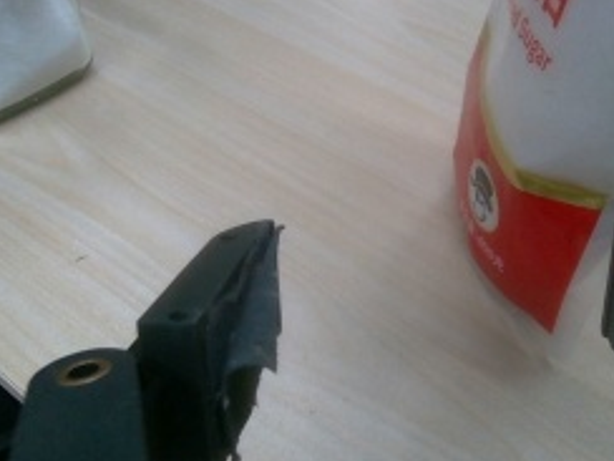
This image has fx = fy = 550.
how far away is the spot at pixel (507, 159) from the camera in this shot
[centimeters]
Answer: About 14.0 centimeters.
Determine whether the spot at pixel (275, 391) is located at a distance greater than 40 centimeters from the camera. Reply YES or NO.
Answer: NO.
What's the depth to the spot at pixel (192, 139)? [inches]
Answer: About 9.4 inches.
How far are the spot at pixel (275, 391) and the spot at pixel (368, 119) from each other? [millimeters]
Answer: About 132 millimeters.
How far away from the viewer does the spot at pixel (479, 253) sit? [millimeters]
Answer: About 175 millimeters.
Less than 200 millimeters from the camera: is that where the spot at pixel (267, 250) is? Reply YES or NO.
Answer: YES.
